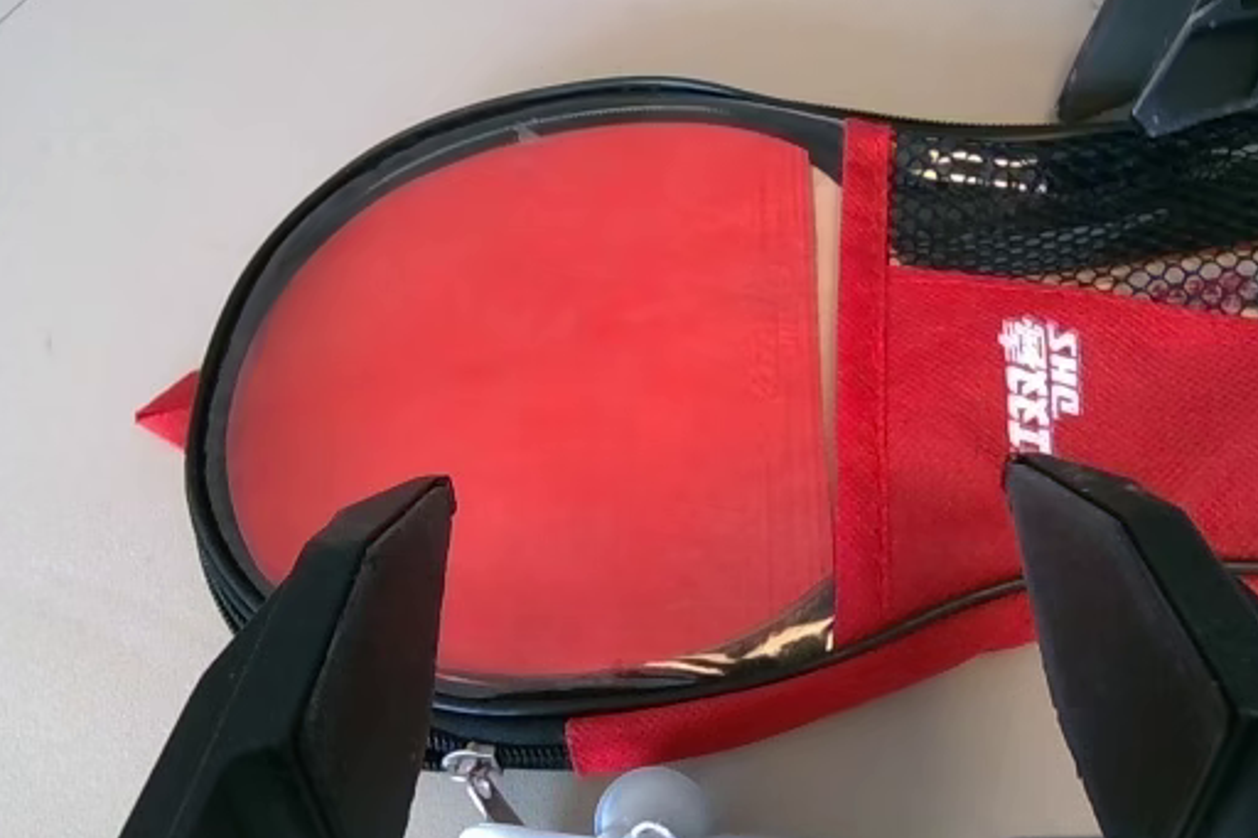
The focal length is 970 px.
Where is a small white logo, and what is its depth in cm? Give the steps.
Pixel: (1040, 350)
Endpoints: (1008, 387), (1076, 380)
Size in the image = sqrt((1076 - 1008)^2 + (387 - 380)^2) = 68 px
Actual size ≈ 1.3 cm
Depth = focal length * actual size / size in the image = 970 * 1.3 / 68 = 18.5 cm
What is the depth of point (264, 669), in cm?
8.4
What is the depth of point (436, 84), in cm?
28.3
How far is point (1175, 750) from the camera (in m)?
0.08
